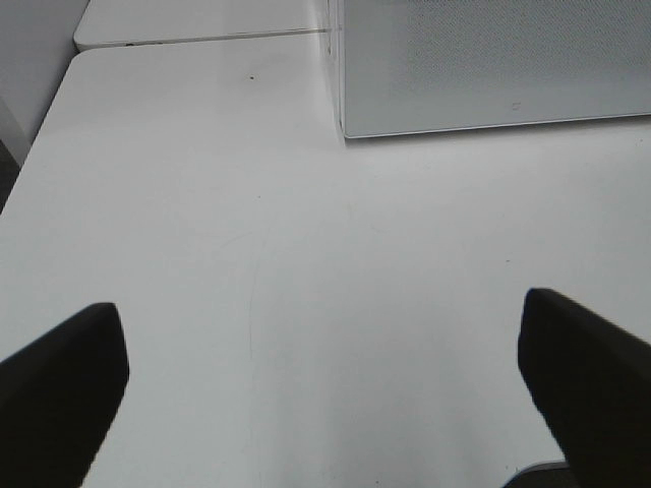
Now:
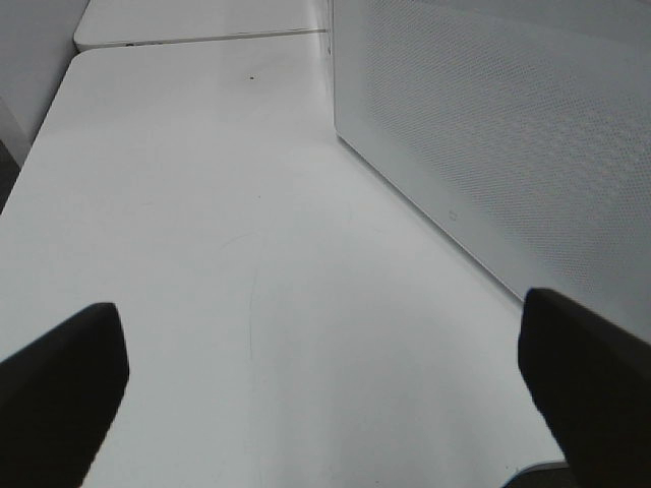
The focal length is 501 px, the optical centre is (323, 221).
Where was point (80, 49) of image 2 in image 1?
[80, 49]
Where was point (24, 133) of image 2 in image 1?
[24, 133]
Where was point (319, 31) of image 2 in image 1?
[319, 30]
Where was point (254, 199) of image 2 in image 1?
[254, 199]
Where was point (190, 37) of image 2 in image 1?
[190, 37]
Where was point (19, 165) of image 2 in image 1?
[19, 165]
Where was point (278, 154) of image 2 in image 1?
[278, 154]
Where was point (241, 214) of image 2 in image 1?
[241, 214]
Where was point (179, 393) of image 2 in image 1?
[180, 394]
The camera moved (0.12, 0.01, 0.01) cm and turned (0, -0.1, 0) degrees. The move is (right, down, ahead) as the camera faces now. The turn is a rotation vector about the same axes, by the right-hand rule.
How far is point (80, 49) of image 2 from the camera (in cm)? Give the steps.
In image 1: (80, 49)
Lens distortion: small
With the camera's turn undone = (80, 49) rotated by (0, 0.1, 0) degrees = (81, 49)
Parallax in x = 81 − 80 = 1 px, too small to triangulate
Depth by eye ≈ 71.5 cm
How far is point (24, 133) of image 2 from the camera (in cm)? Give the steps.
In image 1: (24, 133)
Lens distortion: small
With the camera's turn undone = (24, 133) rotated by (0, 0.1, 0) degrees = (25, 133)
Parallax in x = 25 − 24 = 1 px, too small to triangulate
Depth by eye ≈ 57.3 cm
